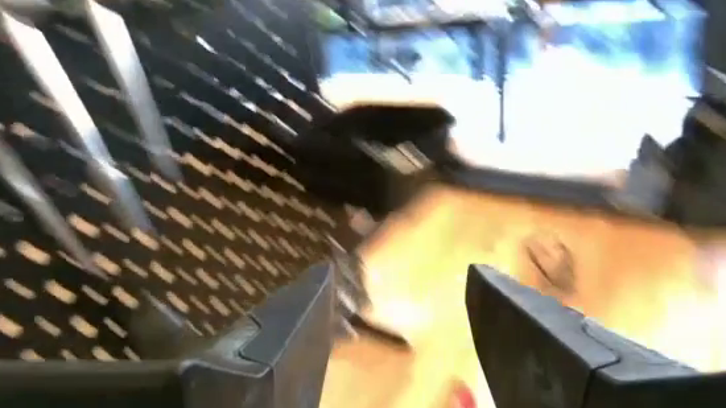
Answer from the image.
Q1. depth of pixel 514,177
[A] 442 millimeters
[B] 698 millimeters
A1. B

Q2. Say which is nearer to the lens: pixel 560,354 or pixel 95,17.
[A] pixel 560,354
[B] pixel 95,17
A2. A

Q3. Which one is closer up, pixel 504,204 or pixel 457,159?
[A] pixel 457,159
[B] pixel 504,204
A3. B

Q4. Is distance camera to pixel 227,97 smaller than 490 millimeters?
[A] Yes
[B] No
A4. A

Q5. Please compute the straight-line distance between pixel 504,204 and pixel 227,97.
[A] 812 millimeters
[B] 488 millimeters
A5. B

